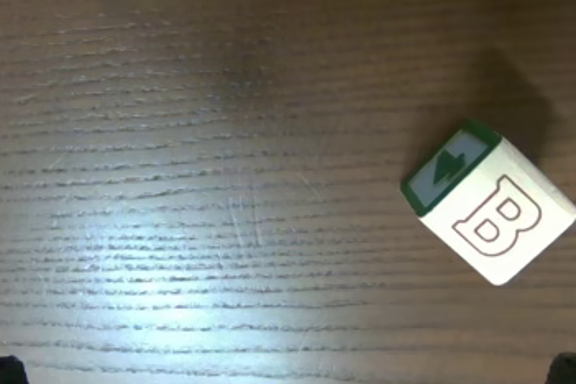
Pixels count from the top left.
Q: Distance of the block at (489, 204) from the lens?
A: 5.3 in
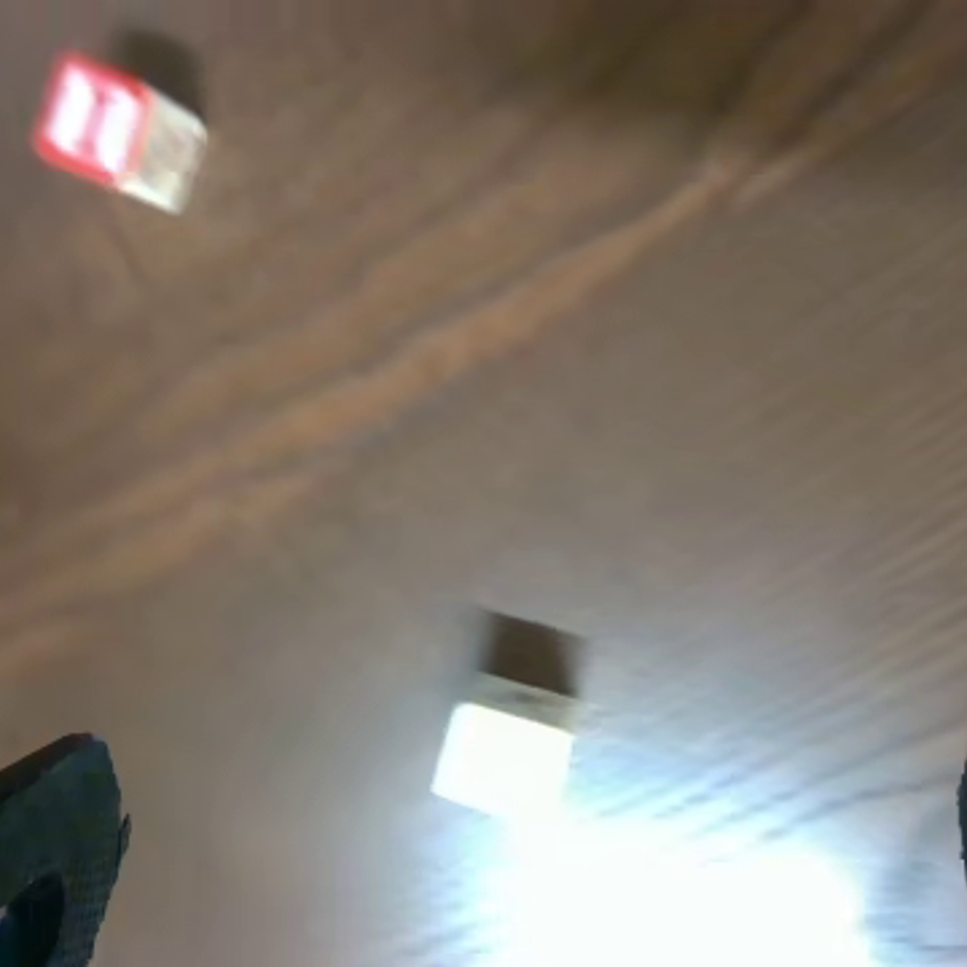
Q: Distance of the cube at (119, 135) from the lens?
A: 9.7 in
